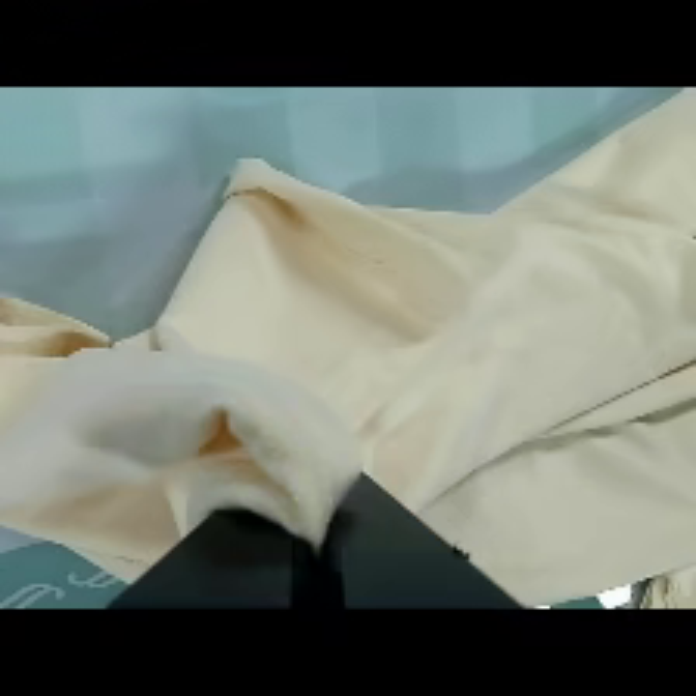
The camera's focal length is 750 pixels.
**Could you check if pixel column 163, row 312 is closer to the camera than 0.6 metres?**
yes

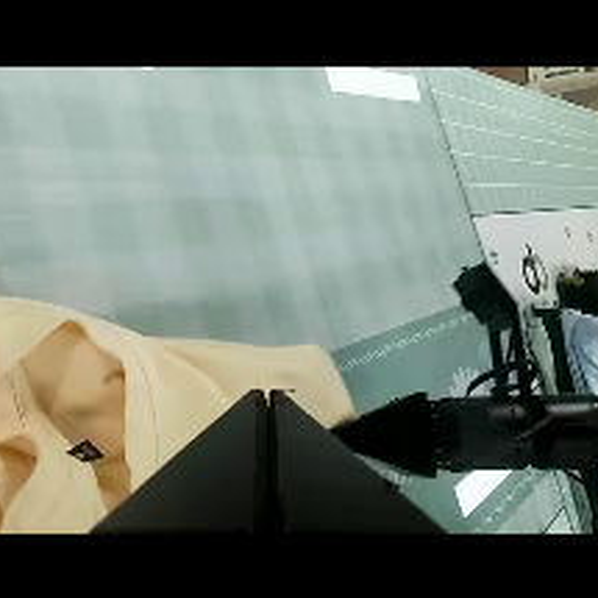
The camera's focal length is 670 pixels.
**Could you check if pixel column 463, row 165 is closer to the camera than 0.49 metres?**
no

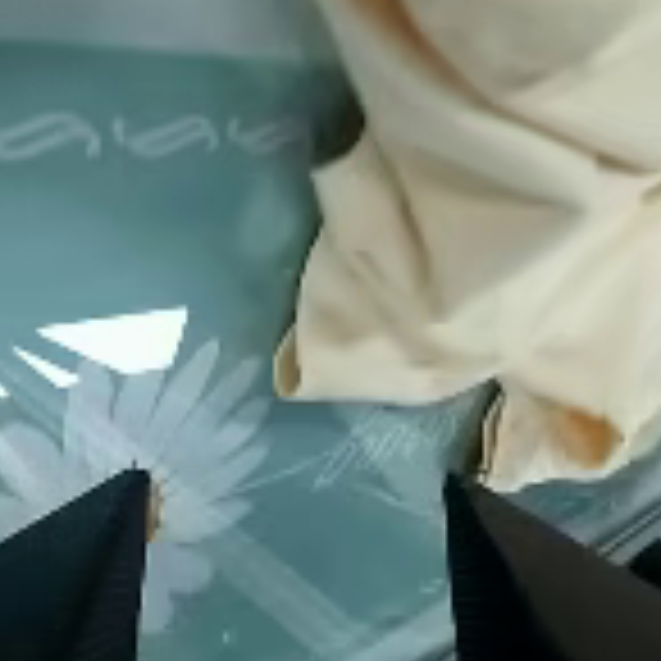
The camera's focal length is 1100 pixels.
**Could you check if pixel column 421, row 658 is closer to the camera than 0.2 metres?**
no

